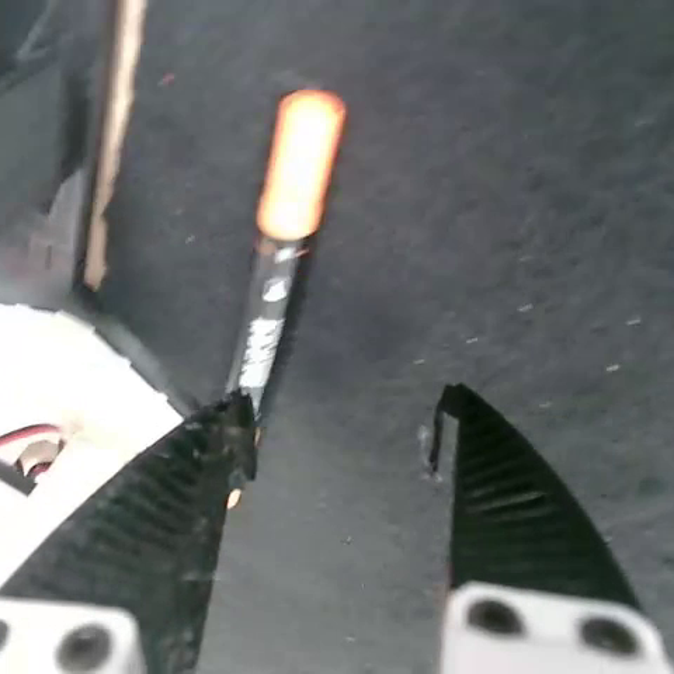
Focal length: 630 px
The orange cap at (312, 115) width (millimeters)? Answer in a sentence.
From the image, the width of the orange cap at (312, 115) is estimated at 12mm.

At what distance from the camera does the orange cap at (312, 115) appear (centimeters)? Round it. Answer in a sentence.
In camera coordinates, the orange cap at (312, 115) has a depth of 11cm.

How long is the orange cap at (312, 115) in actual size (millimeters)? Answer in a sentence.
The object referred to as the orange cap at (312, 115) is roughly 30mm long.

